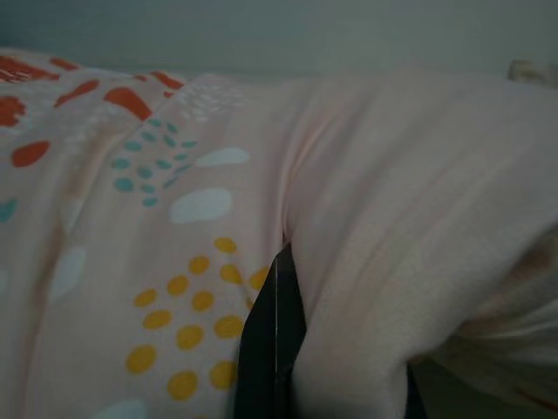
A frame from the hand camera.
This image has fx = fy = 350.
From the camera's viewpoint, the closer of point (224, 333) and point (206, 184) is point (224, 333).
The estimated distance from point (206, 184) to point (223, 350) is 5.9 cm.
The estimated distance from point (143, 329) to point (136, 326) is 0.2 cm.
Looking through the camera, point (143, 329) is about 8.5 cm away.
